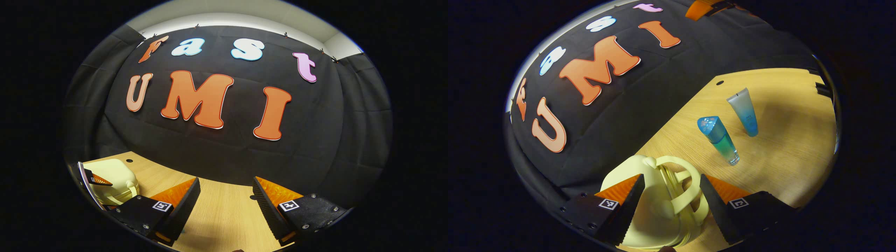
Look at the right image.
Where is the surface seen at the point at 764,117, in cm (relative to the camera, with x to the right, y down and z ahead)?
(27.7, -3.6, 25.2)

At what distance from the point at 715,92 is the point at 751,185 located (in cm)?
54.7

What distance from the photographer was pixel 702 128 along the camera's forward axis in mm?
144

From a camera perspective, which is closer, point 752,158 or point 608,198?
point 608,198

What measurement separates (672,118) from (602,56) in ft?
1.901

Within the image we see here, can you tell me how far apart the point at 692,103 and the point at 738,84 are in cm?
30.0

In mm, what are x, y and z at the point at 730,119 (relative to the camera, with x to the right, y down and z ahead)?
(206, -36, 350)

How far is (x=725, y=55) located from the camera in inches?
20.09

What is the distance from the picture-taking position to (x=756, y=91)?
34.4cm

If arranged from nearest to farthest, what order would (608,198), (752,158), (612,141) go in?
1. (608,198)
2. (752,158)
3. (612,141)

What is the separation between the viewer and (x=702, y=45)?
558 mm

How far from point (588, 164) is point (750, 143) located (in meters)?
0.838

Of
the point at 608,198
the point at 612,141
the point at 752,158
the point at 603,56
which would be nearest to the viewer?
the point at 608,198

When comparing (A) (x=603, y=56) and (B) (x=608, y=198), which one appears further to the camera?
(A) (x=603, y=56)

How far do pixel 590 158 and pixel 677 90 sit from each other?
721mm

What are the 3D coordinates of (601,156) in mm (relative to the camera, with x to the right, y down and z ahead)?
(-433, 199, 574)

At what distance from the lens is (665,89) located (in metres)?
0.617

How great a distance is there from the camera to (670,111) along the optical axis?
682 millimetres

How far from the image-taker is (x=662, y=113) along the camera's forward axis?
0.662 m

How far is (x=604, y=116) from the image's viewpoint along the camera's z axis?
1.692ft

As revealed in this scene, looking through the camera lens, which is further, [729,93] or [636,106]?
[636,106]

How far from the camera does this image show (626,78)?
0.494 meters

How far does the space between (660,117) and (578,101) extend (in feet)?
1.617
